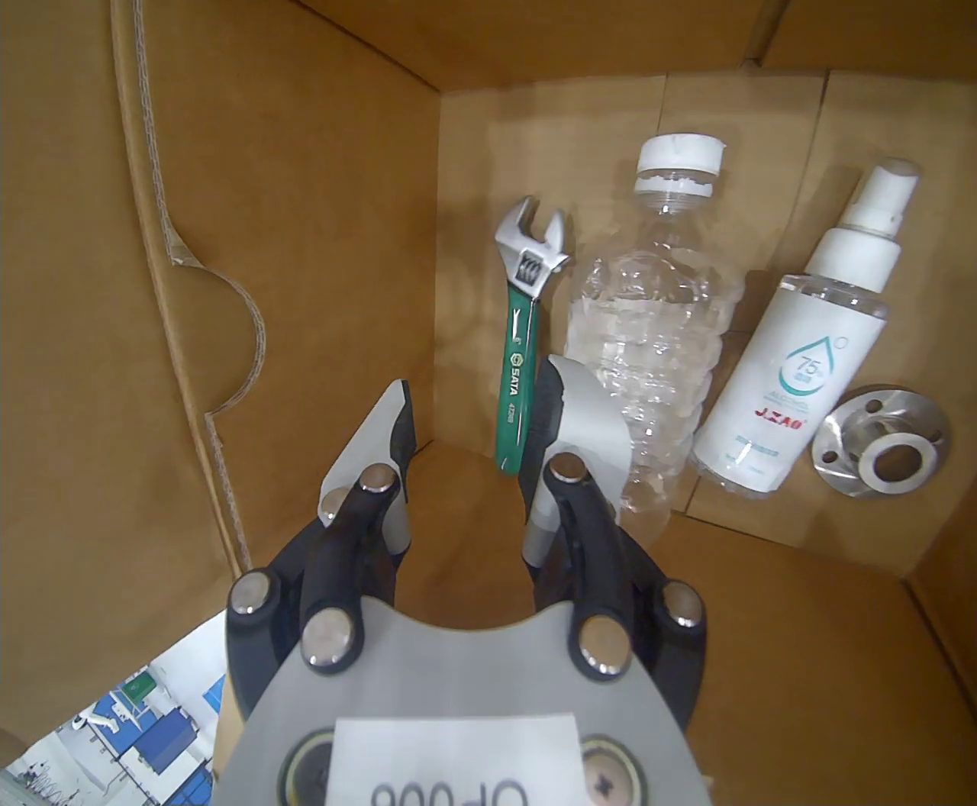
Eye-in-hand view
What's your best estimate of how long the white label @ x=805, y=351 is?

About 8.0 cm.

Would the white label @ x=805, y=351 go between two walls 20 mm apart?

no

